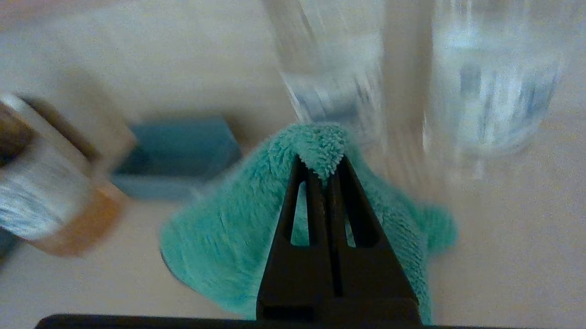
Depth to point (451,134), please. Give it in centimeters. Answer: around 16.8 cm
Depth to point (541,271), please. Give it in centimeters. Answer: around 15.3 cm
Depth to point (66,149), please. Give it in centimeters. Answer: around 33.0 cm
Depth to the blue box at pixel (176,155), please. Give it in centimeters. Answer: around 28.0 cm
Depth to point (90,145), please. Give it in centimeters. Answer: around 33.4 cm
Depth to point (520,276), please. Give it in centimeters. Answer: around 15.4 cm
